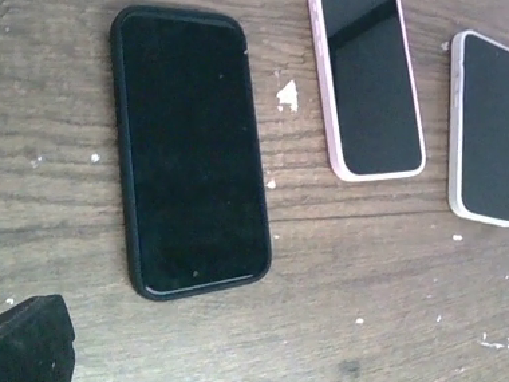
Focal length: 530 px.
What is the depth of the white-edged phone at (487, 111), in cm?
43.8
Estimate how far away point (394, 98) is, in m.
0.36
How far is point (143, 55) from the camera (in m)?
0.27
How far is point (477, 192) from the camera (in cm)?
39.2
